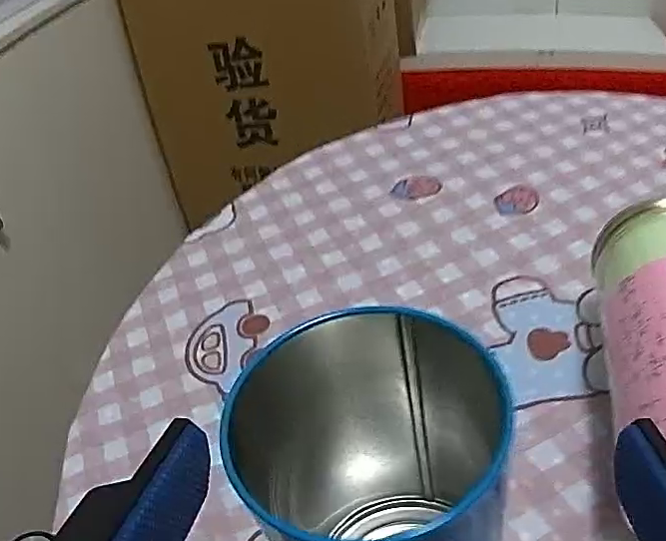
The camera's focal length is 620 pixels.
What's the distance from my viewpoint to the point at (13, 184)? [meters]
0.835 meters
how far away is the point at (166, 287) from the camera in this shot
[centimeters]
36.2 centimeters
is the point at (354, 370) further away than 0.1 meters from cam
yep
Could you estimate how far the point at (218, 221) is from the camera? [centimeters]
40.7 centimeters
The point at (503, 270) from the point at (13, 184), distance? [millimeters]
784 millimeters
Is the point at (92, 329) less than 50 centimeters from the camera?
nope
